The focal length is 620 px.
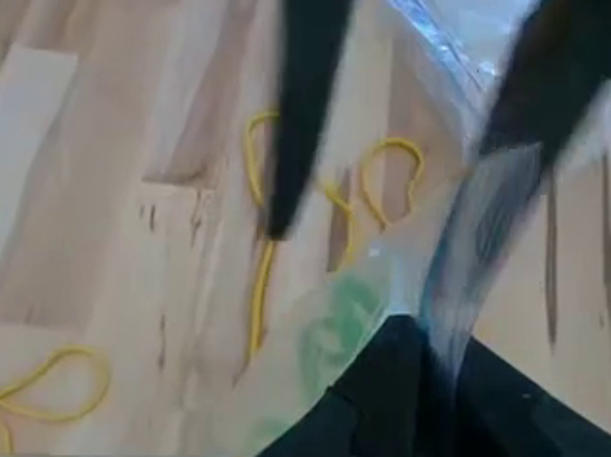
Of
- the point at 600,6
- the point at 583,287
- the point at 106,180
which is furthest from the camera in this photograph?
the point at 106,180

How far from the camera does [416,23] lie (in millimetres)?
388

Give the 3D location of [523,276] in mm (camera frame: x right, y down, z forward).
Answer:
(112, 25, 309)

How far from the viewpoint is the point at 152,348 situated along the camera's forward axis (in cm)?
29.0

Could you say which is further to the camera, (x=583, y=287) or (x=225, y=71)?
(x=225, y=71)

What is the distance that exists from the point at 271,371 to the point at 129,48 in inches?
8.29

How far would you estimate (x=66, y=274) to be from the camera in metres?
0.306

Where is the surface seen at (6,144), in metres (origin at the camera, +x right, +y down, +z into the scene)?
(-0.155, -0.044, 0.339)

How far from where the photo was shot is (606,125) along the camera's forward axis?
355 millimetres

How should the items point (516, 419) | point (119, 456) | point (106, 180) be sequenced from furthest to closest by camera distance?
point (106, 180)
point (119, 456)
point (516, 419)

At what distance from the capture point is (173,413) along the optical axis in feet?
0.907

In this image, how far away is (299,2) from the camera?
99 mm

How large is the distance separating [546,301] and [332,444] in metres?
0.270

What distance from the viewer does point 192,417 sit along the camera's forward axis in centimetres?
27.6

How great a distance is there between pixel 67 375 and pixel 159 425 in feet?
0.156

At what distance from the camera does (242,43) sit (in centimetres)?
37.6

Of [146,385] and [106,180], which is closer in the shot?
[146,385]

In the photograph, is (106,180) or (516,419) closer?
(516,419)

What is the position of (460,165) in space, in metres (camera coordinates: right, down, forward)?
(0.087, -0.035, 0.339)

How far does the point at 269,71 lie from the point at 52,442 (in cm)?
22.4

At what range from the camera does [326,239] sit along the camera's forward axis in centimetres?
31.7

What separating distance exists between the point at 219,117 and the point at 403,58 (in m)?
0.117

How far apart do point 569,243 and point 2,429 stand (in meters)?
0.283
